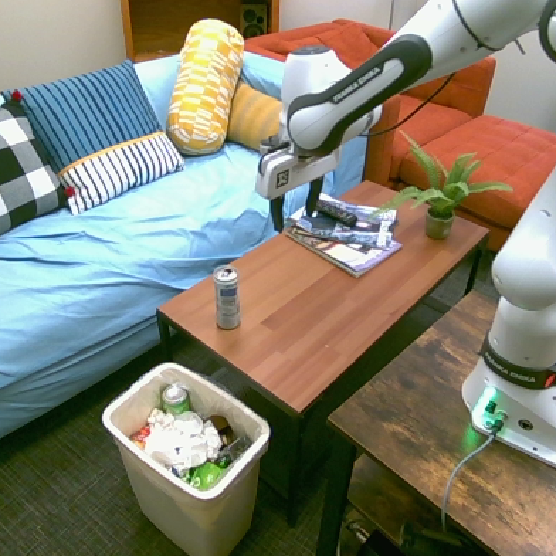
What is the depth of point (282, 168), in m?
1.013
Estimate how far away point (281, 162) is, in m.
0.999
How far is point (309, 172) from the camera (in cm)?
107.1
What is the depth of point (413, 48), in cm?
73.3
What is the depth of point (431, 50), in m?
0.734
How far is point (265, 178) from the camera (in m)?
1.003
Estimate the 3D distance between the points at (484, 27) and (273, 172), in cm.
41.8
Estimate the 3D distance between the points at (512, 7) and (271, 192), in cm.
48.6
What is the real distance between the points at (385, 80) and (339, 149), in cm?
33.4
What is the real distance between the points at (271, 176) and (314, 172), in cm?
11.7
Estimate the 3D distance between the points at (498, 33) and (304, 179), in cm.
44.9
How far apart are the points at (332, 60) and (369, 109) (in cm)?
16.5
